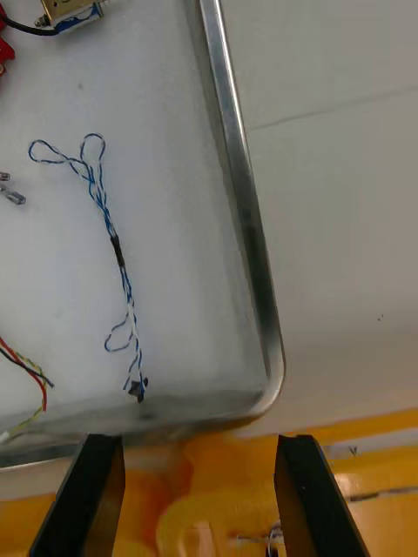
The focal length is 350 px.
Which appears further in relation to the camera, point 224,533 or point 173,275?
point 224,533

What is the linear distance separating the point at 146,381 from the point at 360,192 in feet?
0.622

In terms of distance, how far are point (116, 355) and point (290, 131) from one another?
0.186m

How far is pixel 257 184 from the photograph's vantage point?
22.2 cm

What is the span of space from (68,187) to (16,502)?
8.57 inches

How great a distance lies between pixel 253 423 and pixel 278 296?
0.093m

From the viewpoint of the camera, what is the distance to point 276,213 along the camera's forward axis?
22.5 centimetres

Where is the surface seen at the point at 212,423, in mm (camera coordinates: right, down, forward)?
(6, 89, 209)

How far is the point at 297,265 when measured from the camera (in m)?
0.229

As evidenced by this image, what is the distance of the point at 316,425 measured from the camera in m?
0.242

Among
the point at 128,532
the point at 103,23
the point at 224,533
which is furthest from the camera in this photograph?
the point at 224,533

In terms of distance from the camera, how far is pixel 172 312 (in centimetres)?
22.9

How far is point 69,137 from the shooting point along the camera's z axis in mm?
217

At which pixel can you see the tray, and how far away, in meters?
(252, 235), 0.200 meters

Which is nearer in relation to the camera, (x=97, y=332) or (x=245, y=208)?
(x=245, y=208)

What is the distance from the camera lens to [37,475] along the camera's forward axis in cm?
25.0

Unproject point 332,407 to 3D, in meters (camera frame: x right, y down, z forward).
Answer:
(0.092, 0.091, 0.240)

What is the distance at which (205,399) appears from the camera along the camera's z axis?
22.3 centimetres
